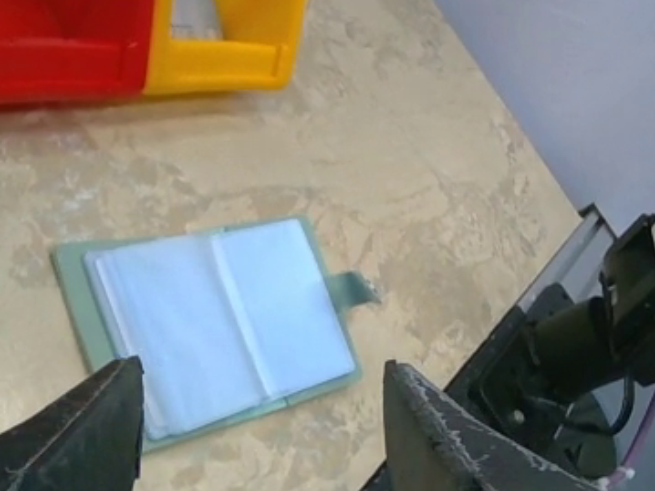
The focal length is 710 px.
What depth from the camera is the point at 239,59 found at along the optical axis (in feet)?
1.394

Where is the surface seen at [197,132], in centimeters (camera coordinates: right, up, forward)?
(-7.9, 6.9, 43.3)

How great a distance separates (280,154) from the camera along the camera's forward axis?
18.82 inches

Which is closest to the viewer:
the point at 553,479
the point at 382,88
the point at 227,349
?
the point at 553,479

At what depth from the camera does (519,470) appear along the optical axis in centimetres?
8.9

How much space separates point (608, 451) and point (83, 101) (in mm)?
460

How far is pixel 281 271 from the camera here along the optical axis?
40.0cm

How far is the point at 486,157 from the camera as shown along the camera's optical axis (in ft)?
2.270

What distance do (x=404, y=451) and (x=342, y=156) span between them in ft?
1.374

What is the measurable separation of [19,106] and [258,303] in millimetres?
158

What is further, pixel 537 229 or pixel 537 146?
pixel 537 146

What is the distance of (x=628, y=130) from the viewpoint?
29.61 inches

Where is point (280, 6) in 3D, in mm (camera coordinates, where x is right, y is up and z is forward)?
(-30, 151, 450)

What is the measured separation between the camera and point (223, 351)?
1.157 feet

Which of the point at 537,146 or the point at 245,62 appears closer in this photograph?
the point at 245,62

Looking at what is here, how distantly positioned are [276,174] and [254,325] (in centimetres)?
12.8

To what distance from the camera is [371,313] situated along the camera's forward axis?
46.5cm

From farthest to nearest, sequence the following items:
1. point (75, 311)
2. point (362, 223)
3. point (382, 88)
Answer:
point (382, 88) → point (362, 223) → point (75, 311)

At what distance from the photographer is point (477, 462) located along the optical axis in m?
0.090

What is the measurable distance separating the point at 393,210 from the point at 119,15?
0.253 metres

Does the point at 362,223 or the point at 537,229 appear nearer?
the point at 362,223

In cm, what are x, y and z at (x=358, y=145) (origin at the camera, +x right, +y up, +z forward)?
(2.3, 7.7, 55.0)

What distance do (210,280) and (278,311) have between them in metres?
0.043
